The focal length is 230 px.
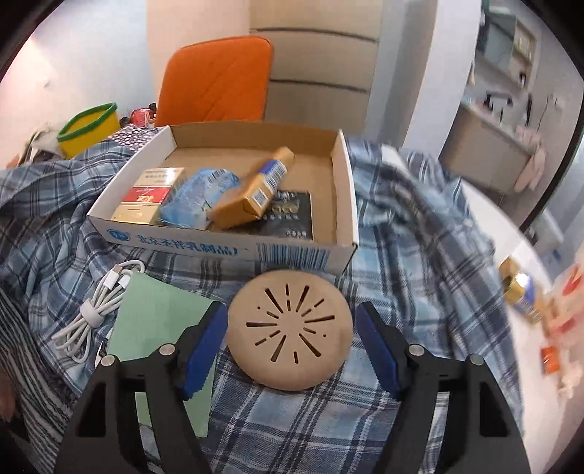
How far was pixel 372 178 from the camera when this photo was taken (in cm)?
25.9

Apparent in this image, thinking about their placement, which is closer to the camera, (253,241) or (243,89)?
(253,241)

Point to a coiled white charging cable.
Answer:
(97, 310)

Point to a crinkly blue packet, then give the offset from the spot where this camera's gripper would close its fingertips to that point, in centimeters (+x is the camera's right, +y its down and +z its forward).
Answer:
[199, 199], offset (-8.1, -7.7, 5.1)

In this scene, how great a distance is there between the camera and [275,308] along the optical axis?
5.27 inches

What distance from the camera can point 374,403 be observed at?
0.350ft

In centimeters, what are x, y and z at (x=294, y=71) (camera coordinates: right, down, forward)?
(0.8, -71.4, 71.4)

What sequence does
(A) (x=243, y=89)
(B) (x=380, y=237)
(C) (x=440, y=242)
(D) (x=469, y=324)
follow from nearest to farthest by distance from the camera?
(D) (x=469, y=324), (C) (x=440, y=242), (B) (x=380, y=237), (A) (x=243, y=89)

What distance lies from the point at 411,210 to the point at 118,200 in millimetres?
307

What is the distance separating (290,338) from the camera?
123 millimetres

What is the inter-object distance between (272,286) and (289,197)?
0.084 meters

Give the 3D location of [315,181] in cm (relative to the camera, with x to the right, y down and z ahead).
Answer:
(2.6, -7.1, 24.2)

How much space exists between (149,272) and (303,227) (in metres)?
0.134

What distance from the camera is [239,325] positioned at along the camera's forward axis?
127 millimetres

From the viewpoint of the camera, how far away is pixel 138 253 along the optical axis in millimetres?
170

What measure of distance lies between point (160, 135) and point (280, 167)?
0.189 metres

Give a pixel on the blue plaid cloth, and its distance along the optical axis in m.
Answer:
[402, 226], 0.207 m

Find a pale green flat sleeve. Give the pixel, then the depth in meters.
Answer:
[157,321], 0.112 meters

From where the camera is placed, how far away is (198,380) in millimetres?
69

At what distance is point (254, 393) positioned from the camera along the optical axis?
0.369 feet

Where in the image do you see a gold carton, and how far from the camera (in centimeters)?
(252, 195), 15.9 centimeters

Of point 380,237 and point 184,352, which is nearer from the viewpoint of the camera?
point 184,352

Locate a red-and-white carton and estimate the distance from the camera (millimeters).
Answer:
[150,195], 183 millimeters
